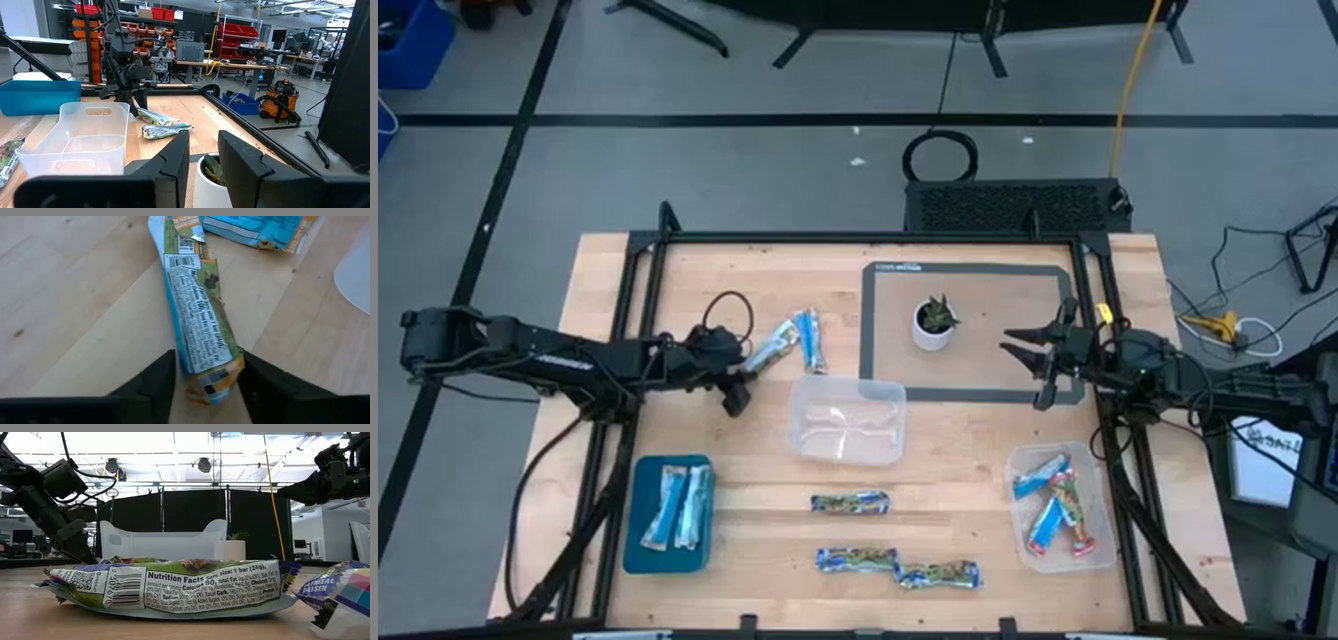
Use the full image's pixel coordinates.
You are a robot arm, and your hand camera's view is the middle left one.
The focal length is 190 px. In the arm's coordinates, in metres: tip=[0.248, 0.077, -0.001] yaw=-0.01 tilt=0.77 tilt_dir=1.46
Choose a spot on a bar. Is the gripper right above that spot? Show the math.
Bar: pixel (196, 308)
Where the gripper would land: (203, 354)
Offset right in the image ≈ -0.006 m
Offset up in the image ≈ 0.020 m
Image right, in the arm's axes = (cos(yaw), sin(yaw)) = (cos(-0.01), sin(-0.01)) = (1.000, -0.010)
Image up, in the arm's axes = (-sin(yaw), cos(yaw)) = (0.010, 1.000)
Move = offset right * image right + offset up * image up = -0.006 * (1.000, -0.010) + 0.020 * (0.010, 1.000) = (-0.006, 0.020) m
New position = tip + move = (0.248, 0.077) + (-0.006, 0.020) = (0.242, 0.097) m
Length of the move = sqrt((-0.006)^2 + 0.020^2) = 0.021 m
Lined up (within 0.02 m)? 0.021 >= 0.02, so no
